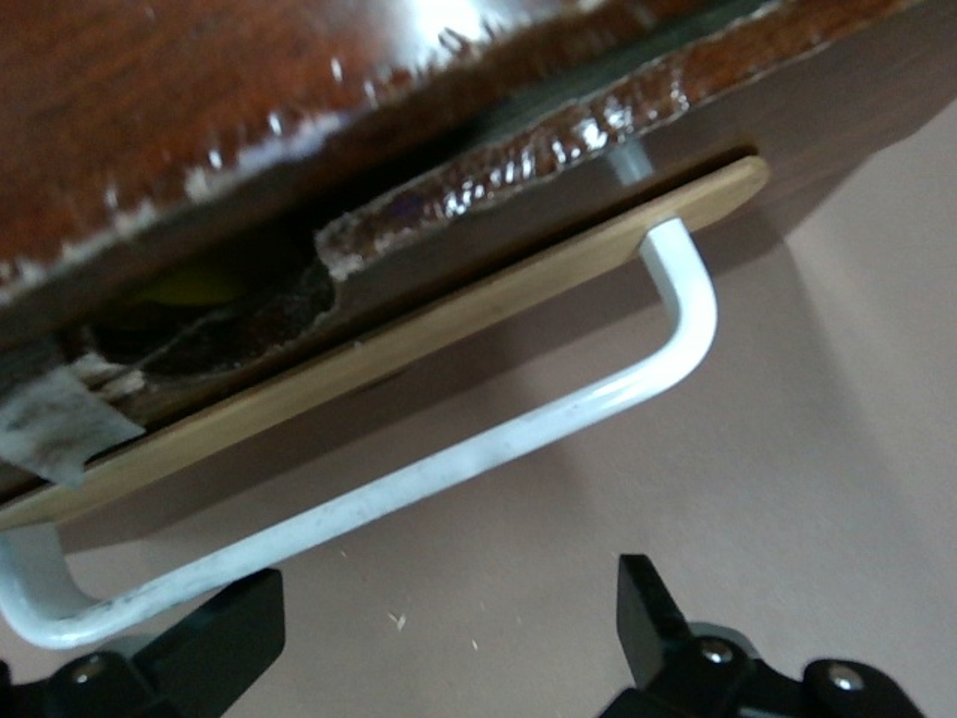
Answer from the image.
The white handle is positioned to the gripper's left.
